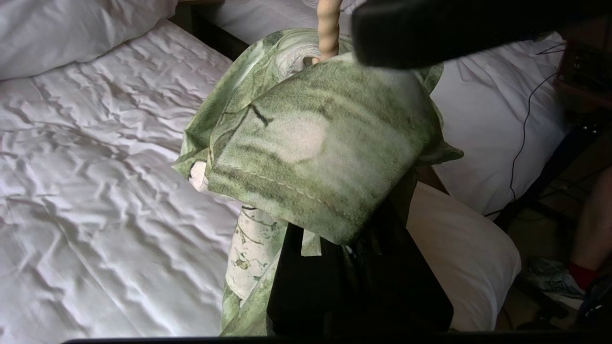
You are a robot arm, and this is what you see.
the wrinkled sheet @ (96, 191) to the pillow @ (468, 252) dist: 64 cm
farther one between the pillow @ (468, 252) and the spot at (497, 120): The spot at (497, 120)
closest to lens, the wrinkled sheet @ (96, 191) or the spot at (479, 231): The wrinkled sheet @ (96, 191)
estimated depth of the spot at (171, 83): 76 cm
more remote of the spot at (498, 202) and the spot at (41, 179): The spot at (498, 202)
